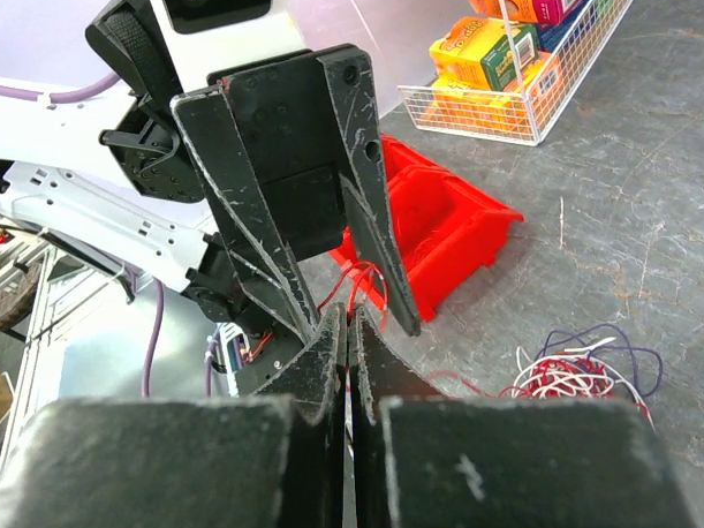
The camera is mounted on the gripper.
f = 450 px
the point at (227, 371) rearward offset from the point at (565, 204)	11.3 cm
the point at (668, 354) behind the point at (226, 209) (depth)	18.3 cm
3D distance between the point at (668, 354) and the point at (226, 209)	37.4 cm
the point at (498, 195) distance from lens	54.0 cm
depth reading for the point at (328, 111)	19.9 cm
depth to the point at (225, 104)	17.4 cm
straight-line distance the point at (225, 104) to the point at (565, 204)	42.3 cm
